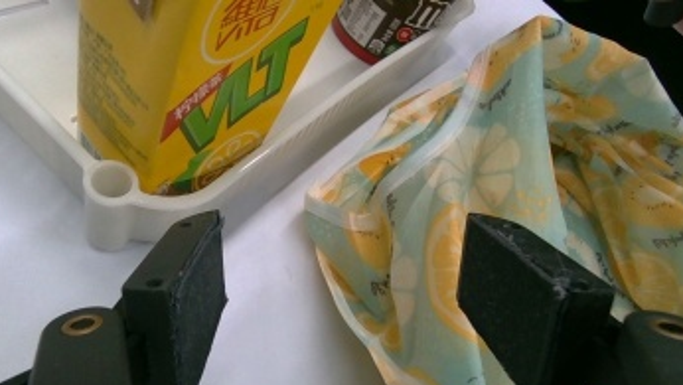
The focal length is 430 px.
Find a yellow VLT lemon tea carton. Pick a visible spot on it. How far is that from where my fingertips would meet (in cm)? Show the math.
Where the fingertips would meet: at (338, 244), depth: about 11.2 cm
Yellow VLT lemon tea carton: at (190, 64), depth: about 10.6 cm
Forward = object depth - fingertip depth = 10.6 - 11.2 = -0.6 cm
Right of the fingertips: about -3.7 cm
Down from the fingertips: about -4.5 cm
Straight-line distance = sqrt(forward^2 + right^2 + down^2) = sqrt((-0.6)^2 + (-3.7)^2 + (-4.5)^2) = 5.9 cm
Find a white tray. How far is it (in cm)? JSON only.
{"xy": [4, 40], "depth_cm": 18.6}
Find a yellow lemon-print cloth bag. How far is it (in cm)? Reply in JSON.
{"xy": [460, 147], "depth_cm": 16.4}
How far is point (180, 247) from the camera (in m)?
0.085
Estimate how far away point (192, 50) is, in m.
0.103
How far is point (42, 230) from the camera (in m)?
0.160
